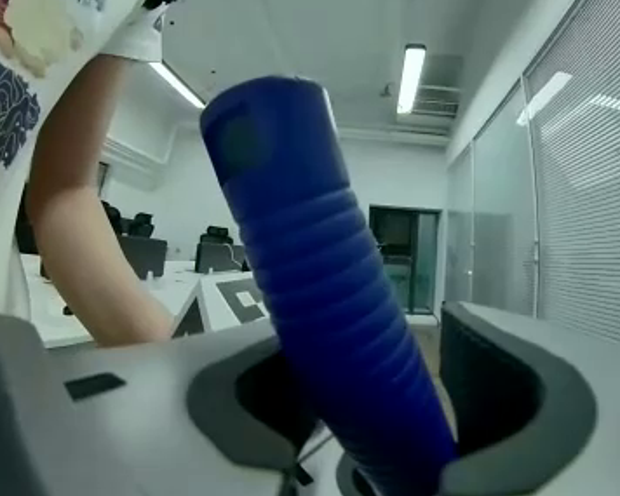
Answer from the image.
Input: Does the gap between the lens and the spot at (431, 298) exceed 200 centimeters? (Y/N)
Output: Y
Input: So how far away from us is the spot at (169, 32) in this picture (centimeters)?
Output: Approx. 299 centimeters
Input: which one closer to camera, the spot at (195, 174) or the spot at (425, 227)?
Output: The spot at (425, 227)
Input: Give me the depth of the spot at (579, 303). Use centimeters.
Output: Approx. 83 centimeters
